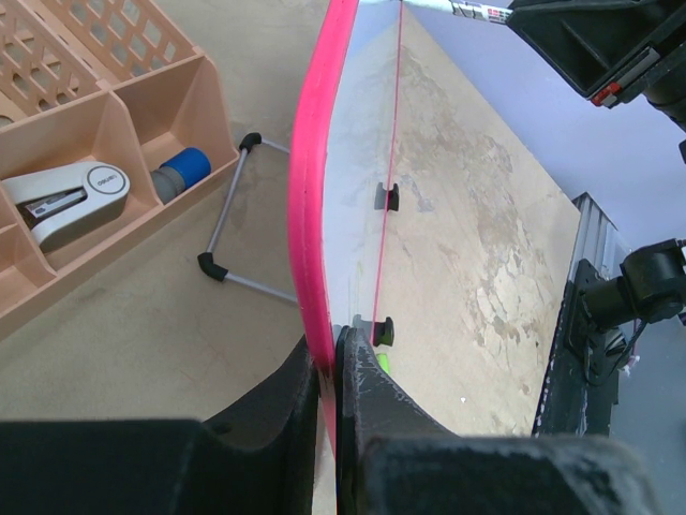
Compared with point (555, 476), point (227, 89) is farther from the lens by 41.8 centimeters.
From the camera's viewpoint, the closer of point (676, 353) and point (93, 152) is point (93, 152).
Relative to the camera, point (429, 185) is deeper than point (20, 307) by 33.1 centimeters.
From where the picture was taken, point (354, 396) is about 8.9 centimeters away.
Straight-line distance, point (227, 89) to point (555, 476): 47.1 centimeters.
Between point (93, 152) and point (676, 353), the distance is 92.5 centimeters.
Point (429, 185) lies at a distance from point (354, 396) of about 51.5 centimeters.
